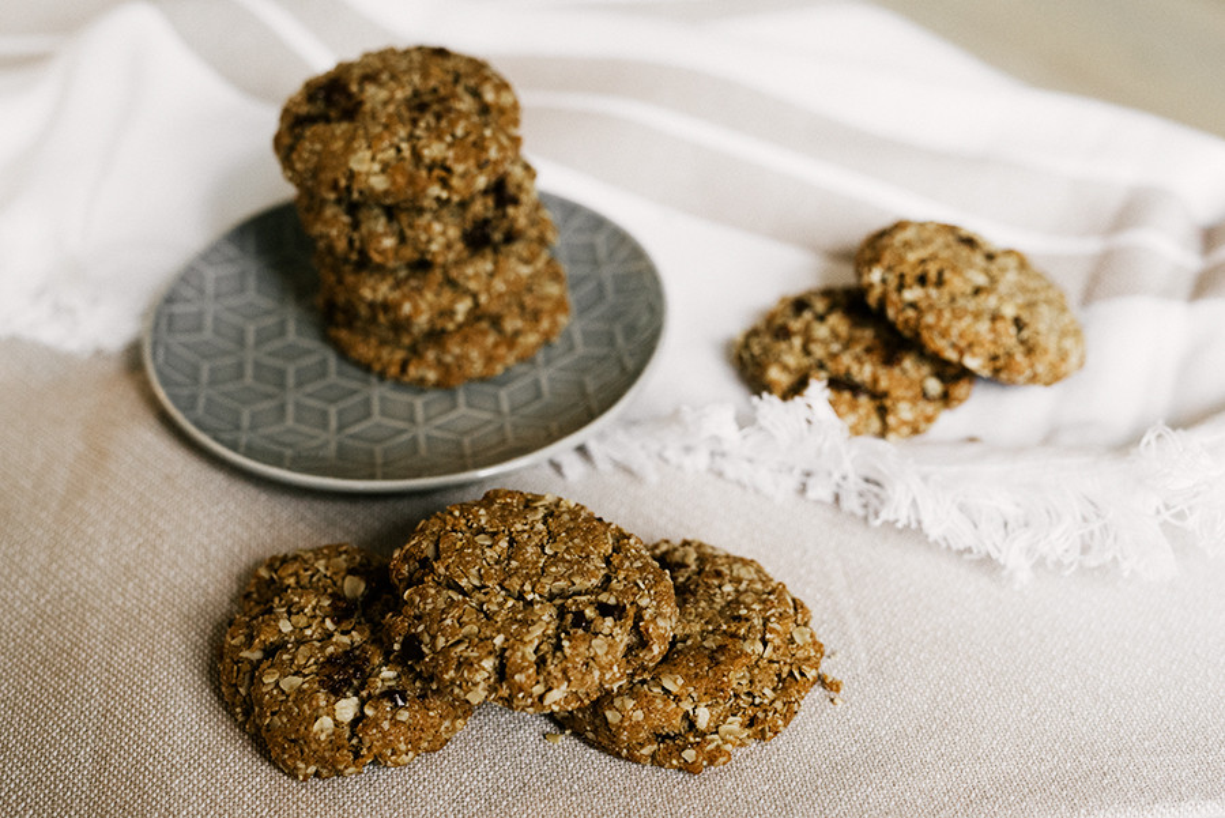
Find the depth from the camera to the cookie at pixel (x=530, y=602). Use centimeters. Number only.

35

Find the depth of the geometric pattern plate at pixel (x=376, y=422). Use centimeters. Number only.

44

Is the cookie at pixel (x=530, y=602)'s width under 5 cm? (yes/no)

No

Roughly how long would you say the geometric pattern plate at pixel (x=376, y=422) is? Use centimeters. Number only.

15

